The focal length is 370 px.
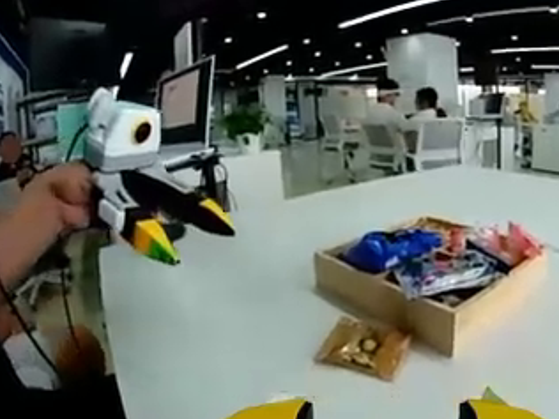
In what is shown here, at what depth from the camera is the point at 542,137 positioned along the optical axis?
420.2cm

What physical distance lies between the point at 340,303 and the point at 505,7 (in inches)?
212.17

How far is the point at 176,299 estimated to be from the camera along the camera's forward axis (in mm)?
461

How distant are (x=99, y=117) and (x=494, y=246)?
1.444ft

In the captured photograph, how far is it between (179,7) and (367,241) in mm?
864

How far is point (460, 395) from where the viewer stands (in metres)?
0.225

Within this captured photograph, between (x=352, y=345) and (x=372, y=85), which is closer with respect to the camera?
(x=352, y=345)

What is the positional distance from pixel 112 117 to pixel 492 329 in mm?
418

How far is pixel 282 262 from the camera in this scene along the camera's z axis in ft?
1.763

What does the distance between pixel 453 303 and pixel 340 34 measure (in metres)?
5.574

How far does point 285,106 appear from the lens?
5419mm

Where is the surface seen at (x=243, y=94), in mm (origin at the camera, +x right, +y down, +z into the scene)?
(-625, -1755, 5585)

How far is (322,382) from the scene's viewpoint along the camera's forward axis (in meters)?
0.274

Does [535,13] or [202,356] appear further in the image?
[535,13]

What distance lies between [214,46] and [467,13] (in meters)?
3.805

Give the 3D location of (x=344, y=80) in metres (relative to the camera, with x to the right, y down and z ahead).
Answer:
(0.889, -1.952, 5.326)

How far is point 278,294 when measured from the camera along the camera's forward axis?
0.441 m

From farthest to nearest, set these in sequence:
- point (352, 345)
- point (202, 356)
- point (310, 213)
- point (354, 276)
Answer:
1. point (310, 213)
2. point (354, 276)
3. point (202, 356)
4. point (352, 345)

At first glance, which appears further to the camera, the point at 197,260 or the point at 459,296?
the point at 197,260

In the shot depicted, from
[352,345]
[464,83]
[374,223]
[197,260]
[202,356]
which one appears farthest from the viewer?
[464,83]

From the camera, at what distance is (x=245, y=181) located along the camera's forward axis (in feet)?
7.368

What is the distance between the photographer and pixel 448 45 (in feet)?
16.256

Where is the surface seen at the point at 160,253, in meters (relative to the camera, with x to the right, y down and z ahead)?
(-0.102, 0.035, 0.300)
